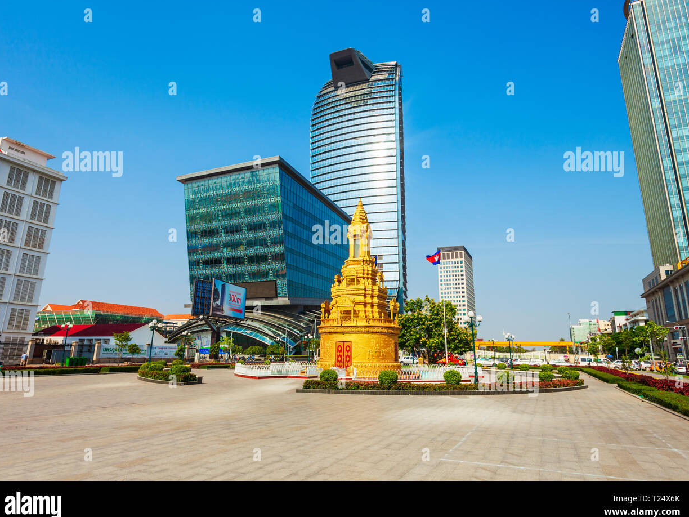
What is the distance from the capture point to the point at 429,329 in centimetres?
5444

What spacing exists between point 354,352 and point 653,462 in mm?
25089

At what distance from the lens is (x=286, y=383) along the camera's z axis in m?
31.0

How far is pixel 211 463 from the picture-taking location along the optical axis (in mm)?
7787

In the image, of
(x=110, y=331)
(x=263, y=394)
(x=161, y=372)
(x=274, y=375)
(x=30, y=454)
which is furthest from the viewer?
(x=110, y=331)

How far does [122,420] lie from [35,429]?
2468mm

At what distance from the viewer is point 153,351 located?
60602 millimetres

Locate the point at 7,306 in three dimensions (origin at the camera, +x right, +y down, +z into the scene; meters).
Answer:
(-42.50, 6.12, 46.23)

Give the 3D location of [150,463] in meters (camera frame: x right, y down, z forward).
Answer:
(-4.11, 4.34, 7.74)

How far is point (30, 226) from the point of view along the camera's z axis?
49.4 m

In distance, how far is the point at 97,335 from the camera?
6303 cm

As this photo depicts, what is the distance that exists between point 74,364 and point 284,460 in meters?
46.2

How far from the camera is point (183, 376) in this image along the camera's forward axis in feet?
90.4

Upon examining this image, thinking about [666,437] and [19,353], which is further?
[19,353]

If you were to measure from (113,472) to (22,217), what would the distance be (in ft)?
188

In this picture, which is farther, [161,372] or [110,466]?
[161,372]

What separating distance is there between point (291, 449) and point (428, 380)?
22555 mm

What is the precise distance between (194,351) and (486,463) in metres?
78.9

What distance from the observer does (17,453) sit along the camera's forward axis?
27.4 feet

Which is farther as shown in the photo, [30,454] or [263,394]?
[263,394]

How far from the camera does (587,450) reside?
9618mm

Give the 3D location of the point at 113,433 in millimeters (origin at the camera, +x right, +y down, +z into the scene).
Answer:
(-6777, 5141, 10729)
